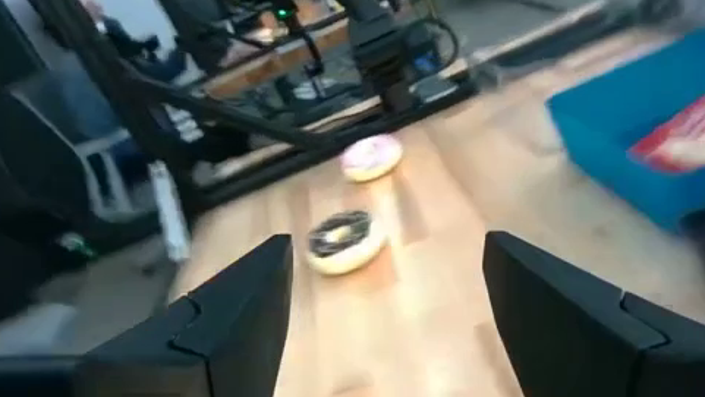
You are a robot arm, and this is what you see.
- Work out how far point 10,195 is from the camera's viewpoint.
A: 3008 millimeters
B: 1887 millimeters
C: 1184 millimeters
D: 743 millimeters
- D: 743 millimeters
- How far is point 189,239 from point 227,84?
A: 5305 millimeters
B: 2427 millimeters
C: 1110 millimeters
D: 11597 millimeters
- C: 1110 millimeters
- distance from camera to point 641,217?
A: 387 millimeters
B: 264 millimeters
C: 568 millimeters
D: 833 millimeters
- A: 387 millimeters
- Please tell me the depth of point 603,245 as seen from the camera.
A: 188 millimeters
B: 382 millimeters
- B: 382 millimeters
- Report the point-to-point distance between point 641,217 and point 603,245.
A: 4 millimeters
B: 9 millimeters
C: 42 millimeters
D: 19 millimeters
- C: 42 millimeters
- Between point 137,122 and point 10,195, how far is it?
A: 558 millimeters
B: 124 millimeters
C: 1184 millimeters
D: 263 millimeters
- D: 263 millimeters
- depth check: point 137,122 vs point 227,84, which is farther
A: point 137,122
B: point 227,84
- B: point 227,84
